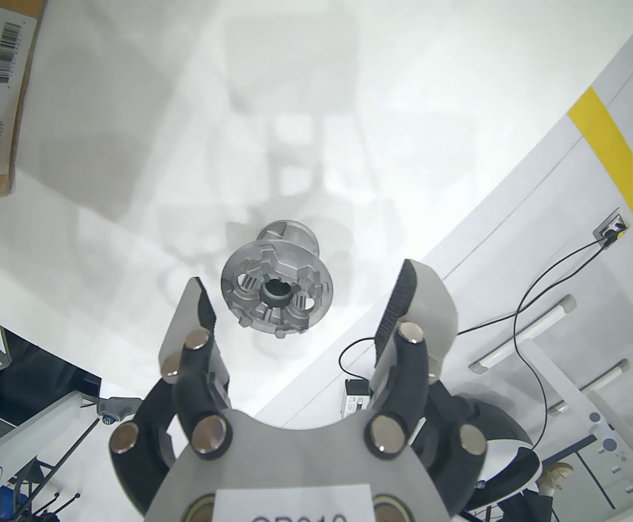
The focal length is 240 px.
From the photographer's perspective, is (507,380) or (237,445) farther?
(507,380)

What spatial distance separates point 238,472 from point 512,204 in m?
0.930

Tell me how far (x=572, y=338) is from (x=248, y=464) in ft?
4.958

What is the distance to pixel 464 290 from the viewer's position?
2.808 feet

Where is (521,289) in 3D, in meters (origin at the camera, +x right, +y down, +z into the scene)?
(0.778, 0.098, 0.854)

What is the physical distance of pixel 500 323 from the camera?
936 millimetres

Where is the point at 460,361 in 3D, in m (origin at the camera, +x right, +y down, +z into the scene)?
(0.652, 0.430, 1.036)

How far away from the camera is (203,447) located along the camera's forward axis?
0.196ft

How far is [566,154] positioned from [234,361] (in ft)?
3.299

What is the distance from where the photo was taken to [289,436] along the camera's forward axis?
0.208 ft

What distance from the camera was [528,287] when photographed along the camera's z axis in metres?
0.849

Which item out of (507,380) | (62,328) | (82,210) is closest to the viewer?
(82,210)

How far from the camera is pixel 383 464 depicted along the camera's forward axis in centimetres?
6.1

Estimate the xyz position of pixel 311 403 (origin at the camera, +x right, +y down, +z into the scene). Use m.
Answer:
(0.000, 0.702, 1.203)

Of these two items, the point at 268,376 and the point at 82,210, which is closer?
the point at 82,210

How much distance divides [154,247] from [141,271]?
0.026 metres

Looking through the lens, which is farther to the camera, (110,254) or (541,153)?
(541,153)

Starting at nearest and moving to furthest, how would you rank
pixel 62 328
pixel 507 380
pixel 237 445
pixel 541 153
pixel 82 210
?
pixel 237 445 → pixel 82 210 → pixel 62 328 → pixel 541 153 → pixel 507 380

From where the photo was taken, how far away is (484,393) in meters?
1.123

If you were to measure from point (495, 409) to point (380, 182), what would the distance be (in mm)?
1461

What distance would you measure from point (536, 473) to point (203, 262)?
158.2cm

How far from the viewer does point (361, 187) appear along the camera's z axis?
0.497ft

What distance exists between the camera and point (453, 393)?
1.113 m
